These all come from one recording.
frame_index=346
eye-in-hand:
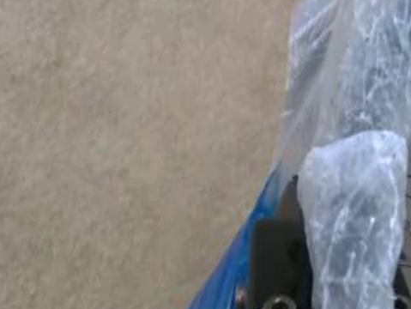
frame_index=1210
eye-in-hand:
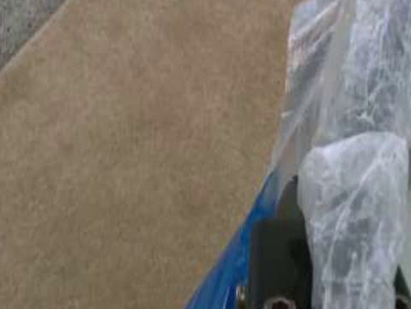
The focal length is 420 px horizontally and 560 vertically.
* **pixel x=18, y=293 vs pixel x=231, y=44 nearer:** Pixel x=18, y=293
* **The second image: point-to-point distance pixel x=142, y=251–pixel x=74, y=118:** 16 centimeters
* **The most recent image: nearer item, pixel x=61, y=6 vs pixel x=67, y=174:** Pixel x=67, y=174
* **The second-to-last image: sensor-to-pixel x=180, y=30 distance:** 48 centimeters
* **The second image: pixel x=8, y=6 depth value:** 61 centimeters
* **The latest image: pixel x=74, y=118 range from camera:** 53 centimeters
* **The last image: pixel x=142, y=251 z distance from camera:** 46 centimeters
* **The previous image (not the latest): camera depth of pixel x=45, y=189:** 43 centimeters
